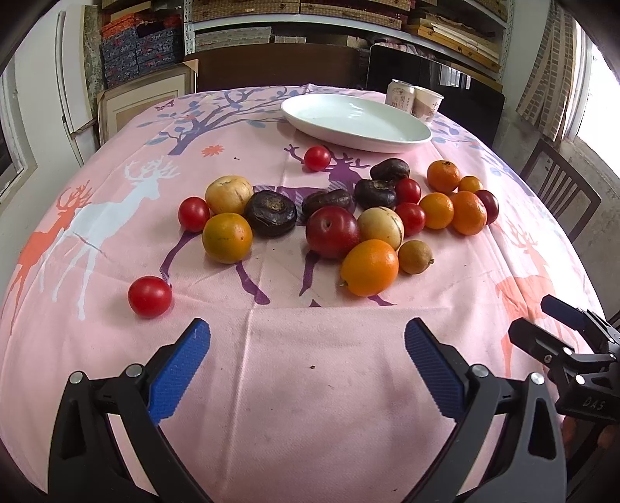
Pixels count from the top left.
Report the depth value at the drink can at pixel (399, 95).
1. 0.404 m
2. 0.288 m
1.
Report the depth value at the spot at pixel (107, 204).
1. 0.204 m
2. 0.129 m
1.
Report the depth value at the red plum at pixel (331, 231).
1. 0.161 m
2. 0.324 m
1.
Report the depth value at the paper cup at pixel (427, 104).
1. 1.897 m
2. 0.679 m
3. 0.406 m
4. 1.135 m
3.
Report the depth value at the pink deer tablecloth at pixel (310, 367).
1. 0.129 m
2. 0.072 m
1.
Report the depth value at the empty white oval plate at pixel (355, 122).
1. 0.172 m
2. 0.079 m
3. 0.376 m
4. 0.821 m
3.
